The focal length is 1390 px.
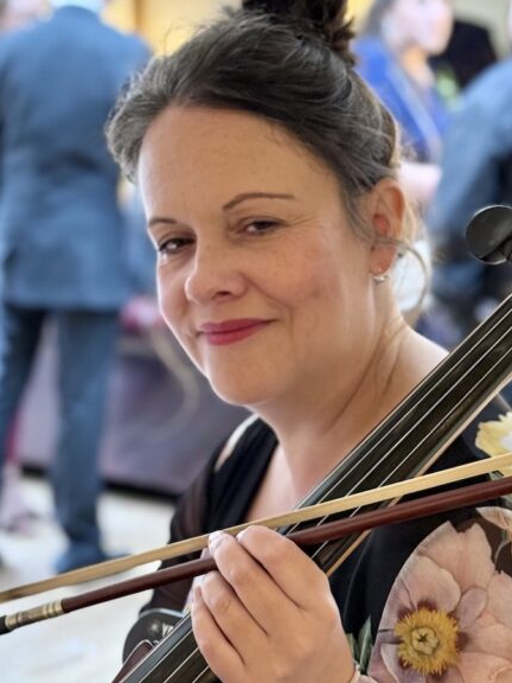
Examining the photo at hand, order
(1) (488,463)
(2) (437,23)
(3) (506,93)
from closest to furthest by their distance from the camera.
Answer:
1. (1) (488,463)
2. (3) (506,93)
3. (2) (437,23)

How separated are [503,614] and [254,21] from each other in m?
0.55

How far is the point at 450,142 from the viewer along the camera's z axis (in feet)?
10.6

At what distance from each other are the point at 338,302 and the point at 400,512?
328 millimetres

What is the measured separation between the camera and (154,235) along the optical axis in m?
1.16

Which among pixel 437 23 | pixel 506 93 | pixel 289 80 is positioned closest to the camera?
pixel 289 80

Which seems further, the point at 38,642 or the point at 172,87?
the point at 38,642

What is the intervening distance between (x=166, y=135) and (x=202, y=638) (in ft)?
1.49

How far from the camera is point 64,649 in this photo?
315 centimetres

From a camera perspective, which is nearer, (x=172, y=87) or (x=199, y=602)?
(x=199, y=602)

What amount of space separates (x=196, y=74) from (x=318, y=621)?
1.66 feet

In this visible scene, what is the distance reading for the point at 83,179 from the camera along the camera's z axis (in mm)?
3502

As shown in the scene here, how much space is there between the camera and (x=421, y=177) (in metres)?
3.68

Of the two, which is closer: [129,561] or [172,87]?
[129,561]

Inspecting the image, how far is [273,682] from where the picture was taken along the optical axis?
2.67 feet

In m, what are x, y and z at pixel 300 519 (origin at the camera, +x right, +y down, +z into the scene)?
(0.03, 0.11, 0.86)

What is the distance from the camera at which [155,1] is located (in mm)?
10543

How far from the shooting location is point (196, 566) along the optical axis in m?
0.85

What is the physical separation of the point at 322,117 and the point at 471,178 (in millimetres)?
2094

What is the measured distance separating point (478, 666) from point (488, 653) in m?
0.01

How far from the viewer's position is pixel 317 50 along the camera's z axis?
1163mm

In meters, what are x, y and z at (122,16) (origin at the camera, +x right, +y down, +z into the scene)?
(-0.99, -2.41, 10.29)

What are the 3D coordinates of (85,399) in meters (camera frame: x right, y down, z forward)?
(-0.44, 0.15, 3.60)
